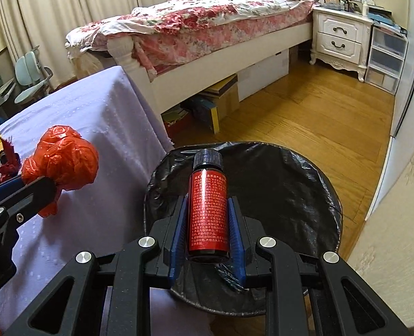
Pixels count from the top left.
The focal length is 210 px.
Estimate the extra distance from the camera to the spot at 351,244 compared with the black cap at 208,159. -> The spot at 351,244 sits 46.1 cm further back.
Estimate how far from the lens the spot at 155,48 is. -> Looks like 65.6 cm.
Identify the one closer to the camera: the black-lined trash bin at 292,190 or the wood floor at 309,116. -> The black-lined trash bin is in front.
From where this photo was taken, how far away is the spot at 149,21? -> I'd estimate 60.8 cm.
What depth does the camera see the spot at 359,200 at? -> I'd estimate 69.7 cm.
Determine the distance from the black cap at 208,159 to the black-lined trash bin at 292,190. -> Estimated: 22.6 cm.
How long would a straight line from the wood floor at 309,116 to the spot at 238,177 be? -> I'd say 97.1 cm.
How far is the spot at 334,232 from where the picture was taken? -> Its depth is about 21.7 cm.
